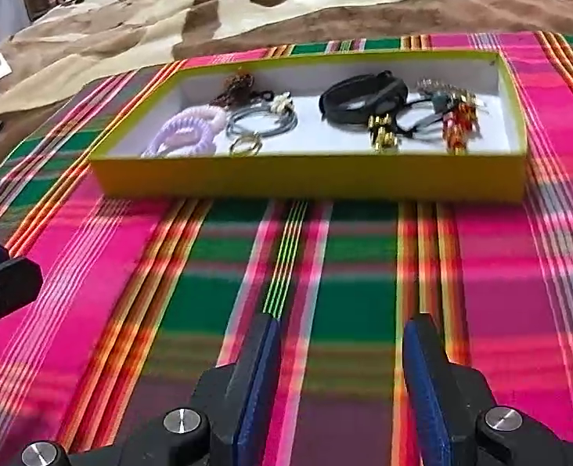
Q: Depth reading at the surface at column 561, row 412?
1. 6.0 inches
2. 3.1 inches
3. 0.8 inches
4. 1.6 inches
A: 1. 6.0 inches
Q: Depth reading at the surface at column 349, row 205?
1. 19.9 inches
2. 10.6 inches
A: 2. 10.6 inches
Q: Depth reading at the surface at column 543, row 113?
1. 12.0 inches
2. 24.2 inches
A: 1. 12.0 inches
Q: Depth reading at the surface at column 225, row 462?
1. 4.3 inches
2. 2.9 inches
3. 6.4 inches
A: 2. 2.9 inches
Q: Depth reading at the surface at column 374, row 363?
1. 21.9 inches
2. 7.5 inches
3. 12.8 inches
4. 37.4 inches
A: 2. 7.5 inches
